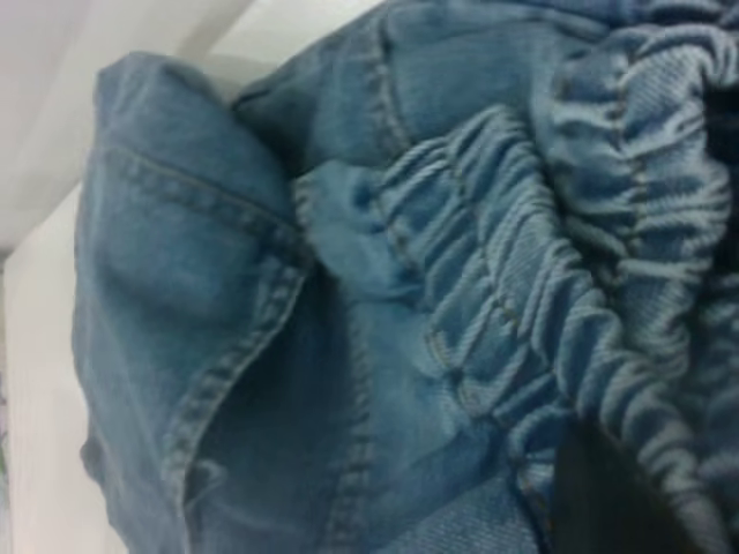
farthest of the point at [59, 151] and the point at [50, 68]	the point at [59, 151]
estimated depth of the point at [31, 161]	63.7 centimetres
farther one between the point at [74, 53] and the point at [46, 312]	the point at [46, 312]
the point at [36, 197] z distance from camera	74.3 centimetres
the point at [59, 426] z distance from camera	65.1 centimetres
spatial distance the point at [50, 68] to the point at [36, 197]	30.5 centimetres
